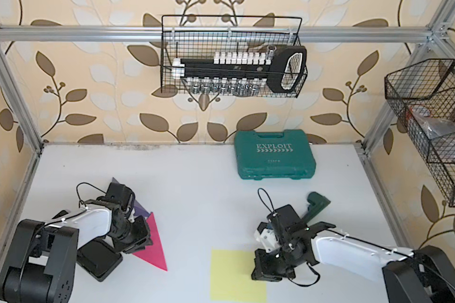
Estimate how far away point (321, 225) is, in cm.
69.5
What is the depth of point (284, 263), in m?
0.778
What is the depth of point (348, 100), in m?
1.124
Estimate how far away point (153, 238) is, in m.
0.994
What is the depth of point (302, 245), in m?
0.682
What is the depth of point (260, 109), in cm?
115.4
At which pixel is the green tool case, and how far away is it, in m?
(274, 153), 1.138 m
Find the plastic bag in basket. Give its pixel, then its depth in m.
(448, 141), 0.711 m
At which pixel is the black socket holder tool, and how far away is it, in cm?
(279, 69), 85.5 cm
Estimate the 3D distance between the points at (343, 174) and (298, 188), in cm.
16.7
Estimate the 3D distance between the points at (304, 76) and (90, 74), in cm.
61.7
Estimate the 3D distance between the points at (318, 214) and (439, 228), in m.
0.303
